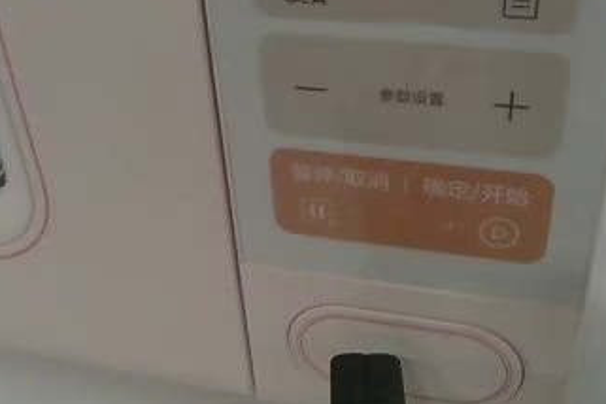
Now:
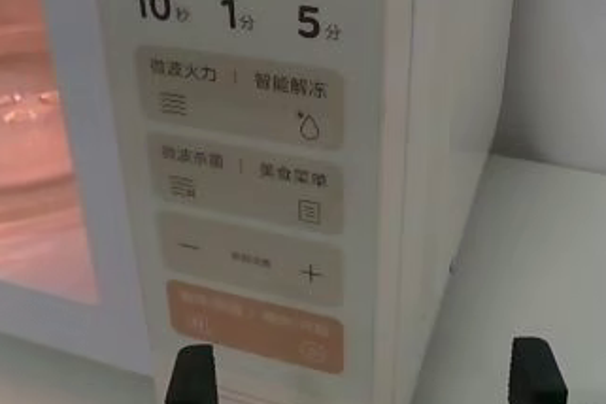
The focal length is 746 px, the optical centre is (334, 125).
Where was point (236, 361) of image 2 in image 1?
[376, 261]
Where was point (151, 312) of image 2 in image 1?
[244, 206]
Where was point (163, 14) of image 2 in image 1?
out of view
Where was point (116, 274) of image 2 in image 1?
[188, 154]
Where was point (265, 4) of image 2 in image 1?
out of view
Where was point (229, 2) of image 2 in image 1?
out of view
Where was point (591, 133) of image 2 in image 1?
out of view
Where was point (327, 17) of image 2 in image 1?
out of view
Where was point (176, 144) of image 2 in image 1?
out of view
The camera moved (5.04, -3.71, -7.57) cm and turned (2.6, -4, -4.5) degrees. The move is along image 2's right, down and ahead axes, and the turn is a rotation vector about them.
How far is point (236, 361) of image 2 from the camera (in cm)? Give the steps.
In image 1: (376, 261)
Lens distortion: small
Corrected for the turn = (376, 261) rotated by (-2.6, 4, 4.5) degrees = (417, 302)
Parallax in x = 417 - 236 = 181 px
Pixels from centre = 417 - 334 = 83 px
Depth = (focal length · move right - pixels from centre · move ahead) / parallax = (746 · 5.04 - 83 · (-7.57)) / 181 = (3759.84 - (-628.31)) / 181 = 4388.15 / 181 = 24.2 cm
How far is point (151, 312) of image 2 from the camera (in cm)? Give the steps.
In image 1: (244, 206)
Lens distortion: small
Corrected for the turn = (244, 206) rotated by (-2.6, 4, 4.5) degrees = (289, 235)
Parallax in x = 289 - 151 = 138 px
Pixels from centre = 289 - 334 = -45 px
Depth = (focal length · move right - pixels from centre · move ahead) / parallax = (746 · 5.04 - (-45) · (-7.57)) / 138 = (3759.84 - 340.65) / 138 = 3419.19 / 138 = 24.8 cm
